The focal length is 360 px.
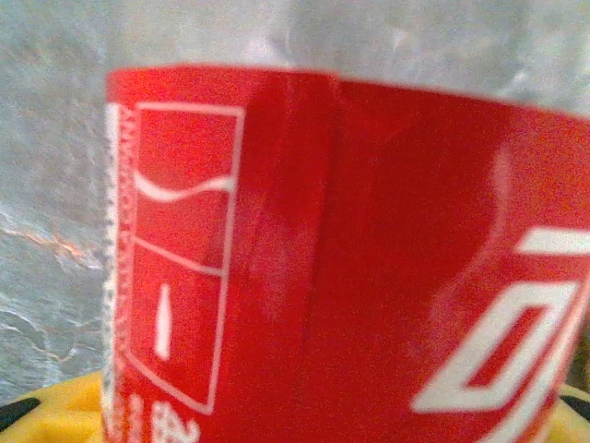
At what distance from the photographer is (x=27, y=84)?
134mm

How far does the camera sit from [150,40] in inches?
5.25

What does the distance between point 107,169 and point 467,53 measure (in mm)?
142

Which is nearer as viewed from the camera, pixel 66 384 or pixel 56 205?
pixel 66 384

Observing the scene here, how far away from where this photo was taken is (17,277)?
0.138 metres

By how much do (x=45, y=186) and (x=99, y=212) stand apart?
2.2 centimetres

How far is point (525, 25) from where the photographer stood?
0.437ft

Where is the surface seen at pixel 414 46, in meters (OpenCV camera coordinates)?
(0.046, -0.065, 0.134)

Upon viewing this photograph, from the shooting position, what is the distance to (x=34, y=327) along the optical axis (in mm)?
139

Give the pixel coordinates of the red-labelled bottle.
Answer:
(369, 258)

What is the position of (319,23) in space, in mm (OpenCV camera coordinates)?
(11, -73, 133)

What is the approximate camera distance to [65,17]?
0.133 meters

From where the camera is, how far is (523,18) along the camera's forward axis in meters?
0.133

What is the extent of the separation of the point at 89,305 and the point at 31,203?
0.044 m

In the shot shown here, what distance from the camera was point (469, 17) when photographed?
0.133 metres
